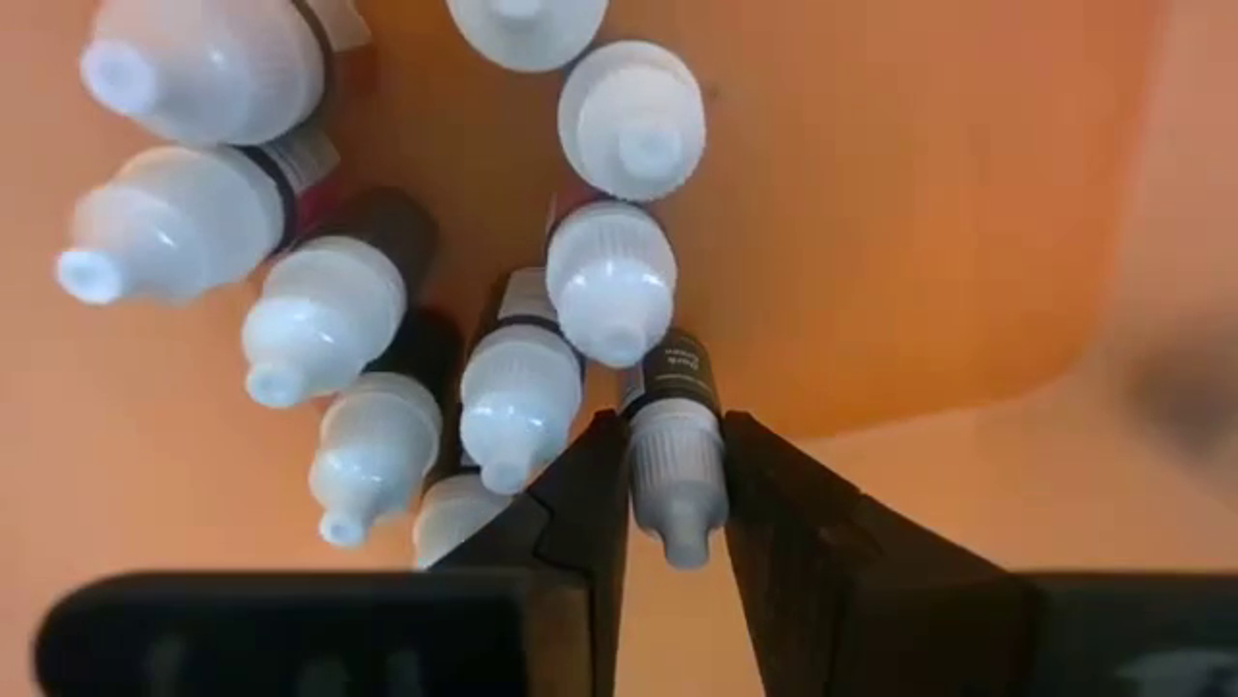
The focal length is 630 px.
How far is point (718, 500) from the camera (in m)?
0.093
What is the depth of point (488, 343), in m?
0.091
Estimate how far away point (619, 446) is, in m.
0.093
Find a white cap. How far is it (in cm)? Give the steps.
Pixel: (629, 103)
Endpoints: (632, 41), (632, 198)
Apparent size = 198 - 41 = 157 px
True size ≈ 1.8 cm
Distance = focal length · true size / apparent size = 630 · 1.8 / 157 = 7.2 cm
